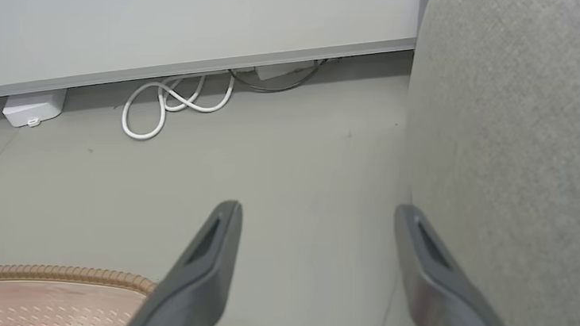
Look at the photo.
(1) Tell me how much more distant the spot at column 22, row 85 is than the spot at column 22, row 297. I need it in mm.
Solution: 366 millimetres
(2) Depth to the spot at column 257, row 198, please. I need it in mm.
Solution: 542 millimetres
(3) How far back is the spot at column 361, row 253 relative to the spot at column 473, row 60, as seen by the camera (mm)?
Solution: 254 millimetres
(4) 300 millimetres — is the spot at column 392, row 96 closer than that to the camera? True or false?
Solution: false
(5) How far does the spot at column 42, row 195 lie from the point of view of this shot (mm)?
Solution: 609 millimetres
